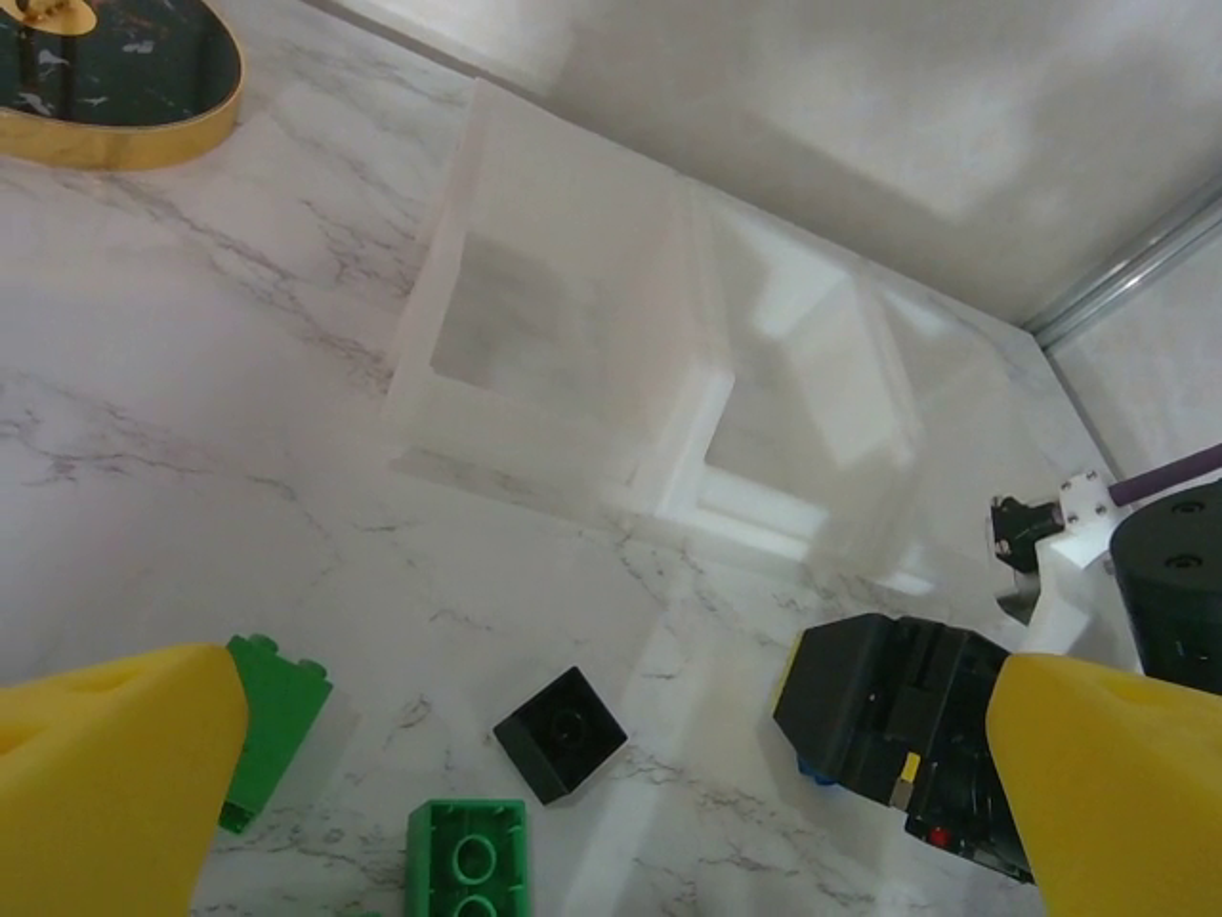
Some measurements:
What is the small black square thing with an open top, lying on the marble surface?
It is a black toy building brick turned with its hollow side up.

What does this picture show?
It shows a gripper's view of a marble-patterned surface with toy bricks, a pale divided container and some black mechanical parts.

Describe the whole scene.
A white marble-patterned surface holds a few toy bricks and a pale, translucent divided container, with a light-coloured wall behind. Two yellow gripper fingers reach in from the left and right edges. A round dark object with a gold rim sits in the top left corner, and black mechanical parts are on the right.

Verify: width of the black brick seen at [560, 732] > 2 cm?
Yep.

